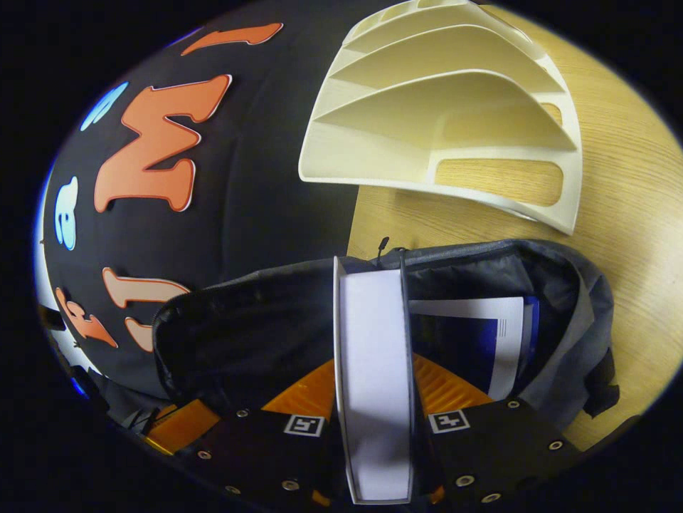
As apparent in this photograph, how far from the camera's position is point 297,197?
491 mm

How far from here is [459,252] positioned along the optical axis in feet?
0.625

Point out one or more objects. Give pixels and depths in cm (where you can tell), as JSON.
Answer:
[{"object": "white book", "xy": [374, 335], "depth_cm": 10.8}, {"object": "open schoolbag", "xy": [551, 299]}, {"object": "white bookshelf", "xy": [452, 122], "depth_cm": 17.1}]

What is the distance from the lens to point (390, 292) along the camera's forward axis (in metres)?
0.119

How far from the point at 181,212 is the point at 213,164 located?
132mm

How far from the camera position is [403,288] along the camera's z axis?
116 millimetres

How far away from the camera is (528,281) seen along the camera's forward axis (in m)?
0.139

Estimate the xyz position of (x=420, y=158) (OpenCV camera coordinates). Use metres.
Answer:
(0.109, -0.161, 0.288)

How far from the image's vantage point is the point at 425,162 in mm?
291

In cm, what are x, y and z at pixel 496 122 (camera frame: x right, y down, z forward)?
(13.2, -14.0, 13.4)

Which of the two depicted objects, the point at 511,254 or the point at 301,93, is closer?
the point at 511,254

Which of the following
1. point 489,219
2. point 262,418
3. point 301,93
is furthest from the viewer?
point 301,93

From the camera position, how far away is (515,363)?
4.72 inches

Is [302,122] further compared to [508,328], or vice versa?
[302,122]

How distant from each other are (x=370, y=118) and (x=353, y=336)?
24.3 cm

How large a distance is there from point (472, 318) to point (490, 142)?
21.0 centimetres

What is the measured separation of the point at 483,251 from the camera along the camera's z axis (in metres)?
0.170

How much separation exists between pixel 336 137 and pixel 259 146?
25.5 cm
